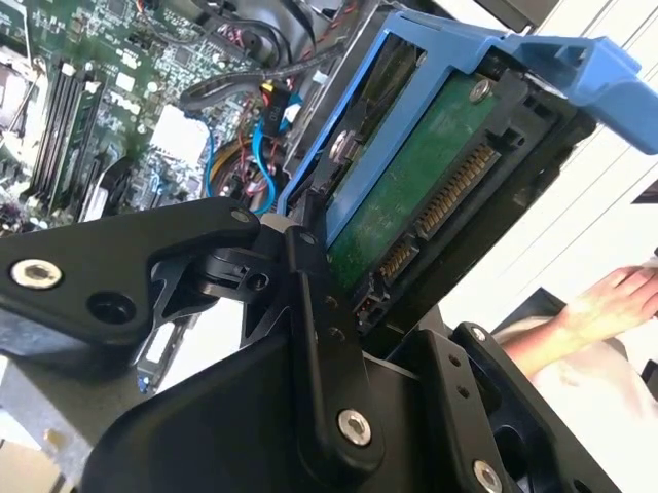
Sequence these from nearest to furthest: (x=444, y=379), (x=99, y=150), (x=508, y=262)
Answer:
1. (x=444, y=379)
2. (x=99, y=150)
3. (x=508, y=262)

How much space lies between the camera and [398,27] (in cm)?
15.5

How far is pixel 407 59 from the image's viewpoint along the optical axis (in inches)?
5.54

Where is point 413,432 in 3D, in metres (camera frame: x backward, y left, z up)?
(-0.081, -0.017, -0.038)

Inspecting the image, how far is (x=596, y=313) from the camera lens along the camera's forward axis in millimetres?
633

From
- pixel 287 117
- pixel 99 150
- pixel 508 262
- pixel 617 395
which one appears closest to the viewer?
pixel 287 117

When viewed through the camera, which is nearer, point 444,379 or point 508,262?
point 444,379

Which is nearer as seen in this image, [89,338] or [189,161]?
[89,338]

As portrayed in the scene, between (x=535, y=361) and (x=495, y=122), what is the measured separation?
718 mm

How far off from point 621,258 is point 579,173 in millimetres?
272

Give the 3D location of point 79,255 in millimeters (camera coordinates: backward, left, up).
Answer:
(-72, 44, -2)

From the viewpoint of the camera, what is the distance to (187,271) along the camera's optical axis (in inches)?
4.03

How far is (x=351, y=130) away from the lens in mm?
161

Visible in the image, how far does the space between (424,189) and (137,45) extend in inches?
13.55

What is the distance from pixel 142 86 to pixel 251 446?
37.8 cm

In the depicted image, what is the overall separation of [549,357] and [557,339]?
0.036 meters

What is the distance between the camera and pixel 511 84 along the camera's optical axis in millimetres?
86

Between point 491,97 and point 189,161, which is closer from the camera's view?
point 491,97

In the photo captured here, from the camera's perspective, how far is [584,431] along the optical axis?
0.702m

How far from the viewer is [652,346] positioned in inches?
30.66

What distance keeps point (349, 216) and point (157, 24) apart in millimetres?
308

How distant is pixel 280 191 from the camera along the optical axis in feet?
1.010

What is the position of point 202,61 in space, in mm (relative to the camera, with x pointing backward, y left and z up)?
(-350, 109, 159)
